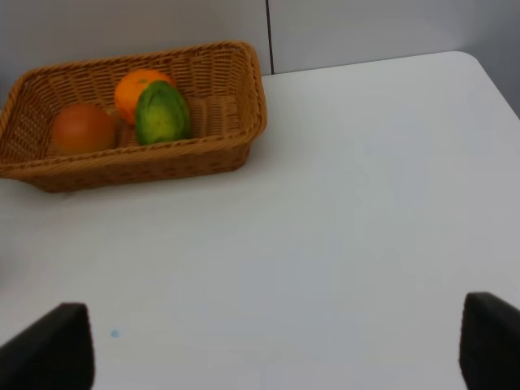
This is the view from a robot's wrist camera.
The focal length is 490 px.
Question: Which way, and how far, should the hand shift sideways to be centered on the tan basket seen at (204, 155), in cm?
Answer: Left by 6.1 cm.

Question: In the direction the gripper is pointing, how far off is the tan basket, in cm?
Answer: 39.6 cm.

